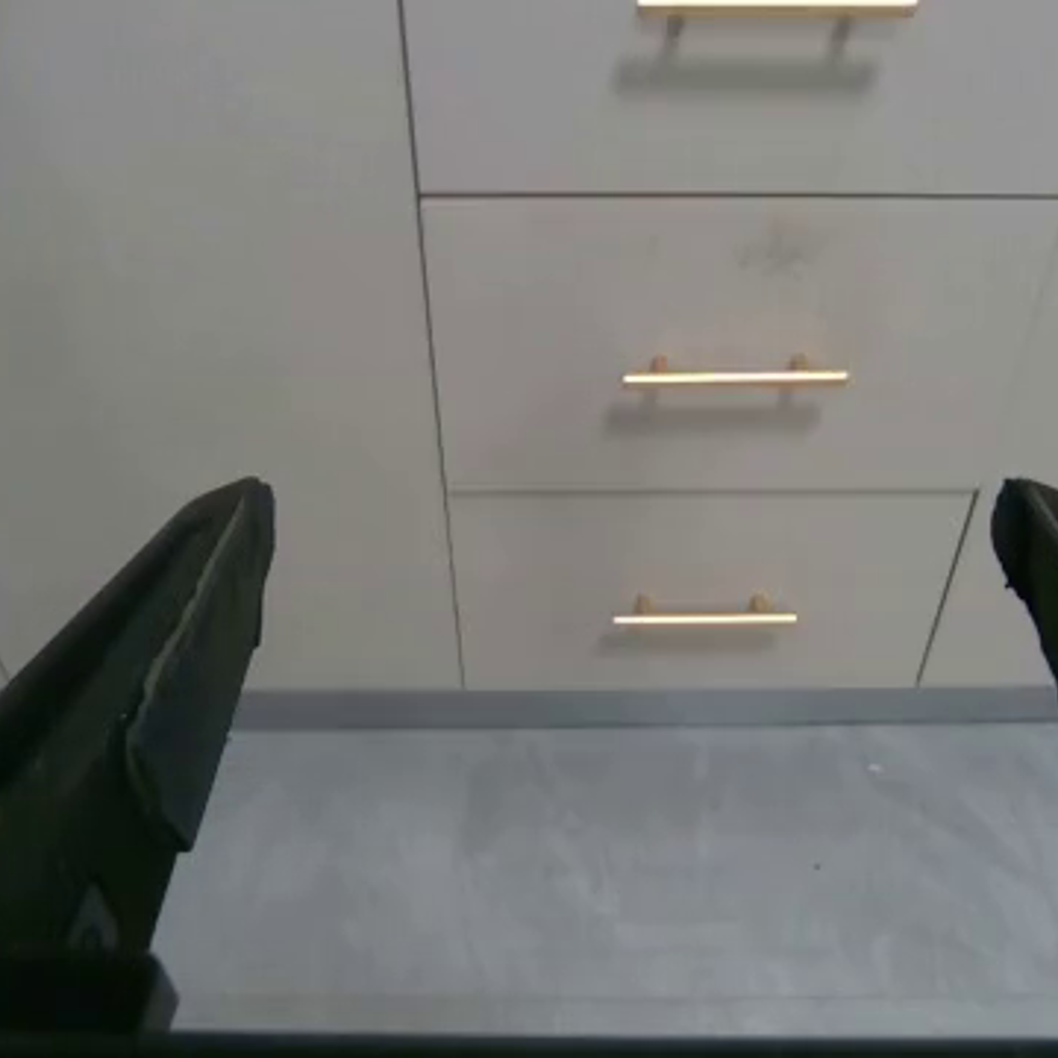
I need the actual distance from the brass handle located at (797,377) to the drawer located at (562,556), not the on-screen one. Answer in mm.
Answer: 223mm
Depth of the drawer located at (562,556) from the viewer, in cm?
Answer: 73.5cm
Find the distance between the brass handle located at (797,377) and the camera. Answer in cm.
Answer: 62.7cm
